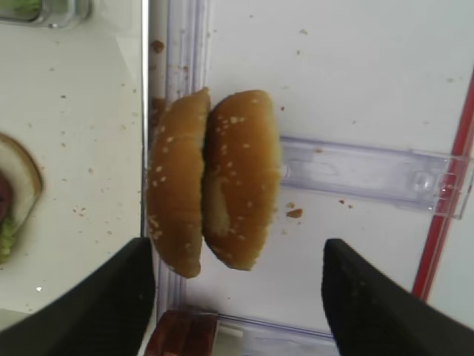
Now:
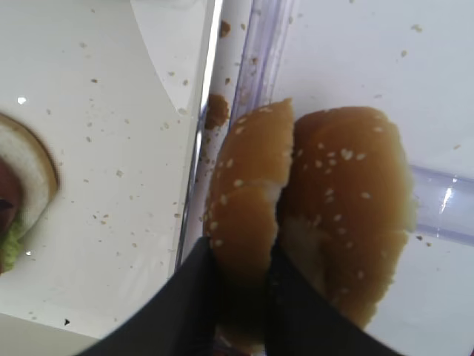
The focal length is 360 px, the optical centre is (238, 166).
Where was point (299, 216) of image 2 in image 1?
[208, 171]
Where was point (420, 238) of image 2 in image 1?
[342, 202]
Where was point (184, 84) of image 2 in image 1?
[134, 92]
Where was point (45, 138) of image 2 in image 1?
[28, 147]
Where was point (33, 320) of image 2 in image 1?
[29, 312]
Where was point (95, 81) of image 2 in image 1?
[64, 96]
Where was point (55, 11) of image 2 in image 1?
[30, 45]
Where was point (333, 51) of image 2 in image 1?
[245, 55]
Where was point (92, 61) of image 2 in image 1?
[61, 80]
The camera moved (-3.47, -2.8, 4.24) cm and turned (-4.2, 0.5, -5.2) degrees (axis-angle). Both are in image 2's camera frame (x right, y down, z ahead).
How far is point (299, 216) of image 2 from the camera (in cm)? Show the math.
Same point in image 1: (208, 171)
Lens distortion: small
Without the rotation = (208, 171) rotated by (4.2, -0.5, 5.2) degrees = (206, 142)
Parallax in x = 206 − 299 = -93 px
Pixels from centre = 206 − 238 = -32 px
Depth = (focal length × move right − pixels from centre × move ahead) ÷ parallax = (360 × (-3.47) − (-32) × 4.24) ÷ (-93) = (-1249.2 − (-135.68)) ÷ (-93) = -1113.52 ÷ (-93) = 12.0 cm
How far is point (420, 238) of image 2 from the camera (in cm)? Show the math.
Same point in image 1: (342, 202)
Lens distortion: small
Without the rotation = (342, 202) rotated by (4.2, -0.5, 5.2) degrees = (336, 185)
Parallax in x = 336 − 420 = -84 px
Pixels from centre = 336 − 238 = 98 px
Depth = (focal length × move right − pixels from centre × move ahead) ÷ parallax = (360 × (-3.47) − 98 × 4.24) ÷ (-84) = (-1249.2 − 415.52) ÷ (-84) = -1664.72 ÷ (-84) = 19.8 cm
